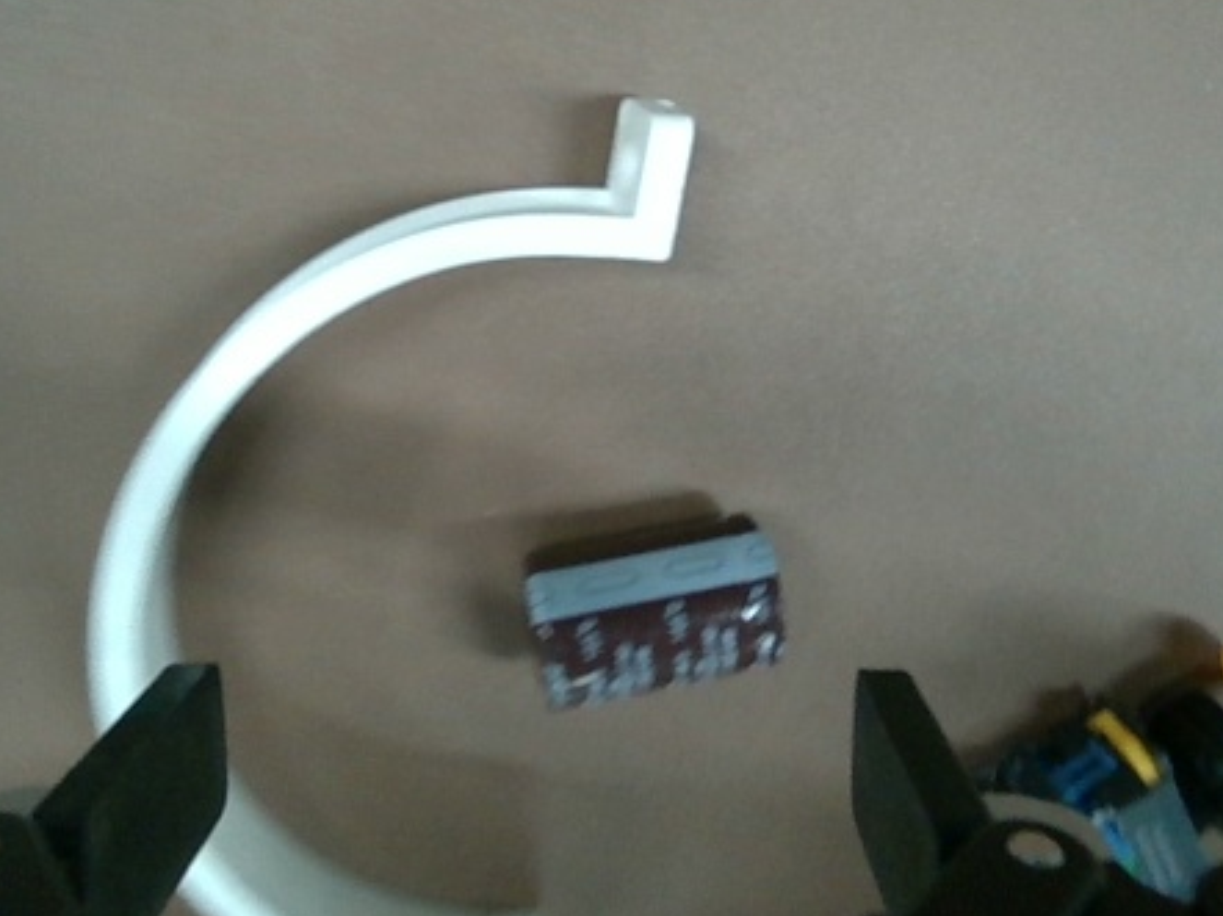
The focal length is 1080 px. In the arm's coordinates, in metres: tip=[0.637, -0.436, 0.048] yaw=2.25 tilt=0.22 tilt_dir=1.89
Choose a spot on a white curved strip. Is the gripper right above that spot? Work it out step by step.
White curved strip: pixel (286, 906)
Spot straight below the gripper: (502, 596)
Gap right in the image ≈ -0.044 m
Gap up in the image ≈ -0.050 m
Image right, in the arm's axes = (cos(yaw), sin(yaw)) = (cos(2.25), sin(2.25)) = (-0.628, 0.778)
Image up, in the arm's axes = (-sin(yaw), cos(yaw)) = (-0.778, -0.628)
Move = gap right × image right + gap up × image up = -0.044 × (-0.628, 0.778) + (-0.050) × (-0.778, -0.628) = (0.067, -0.003) m
New position = tip + move = (0.637, -0.436) + (0.067, -0.003) = (0.704, -0.439) m
Distance to move = √(0.067² + (-0.003)²) = 0.067 m
Lined up (within 0.02 m)? 0.067 ≥ 0.02, so no
